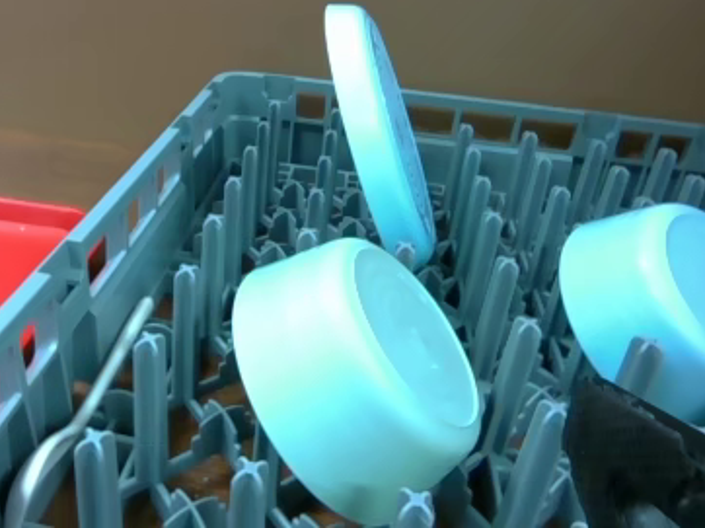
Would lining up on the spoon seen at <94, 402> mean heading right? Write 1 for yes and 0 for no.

0

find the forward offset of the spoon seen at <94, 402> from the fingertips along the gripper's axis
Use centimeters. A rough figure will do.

That'd be 16 cm.

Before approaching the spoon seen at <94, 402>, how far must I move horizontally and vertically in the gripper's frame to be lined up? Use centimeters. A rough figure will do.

It's 9 cm left and 16 cm down in the gripper's frame.

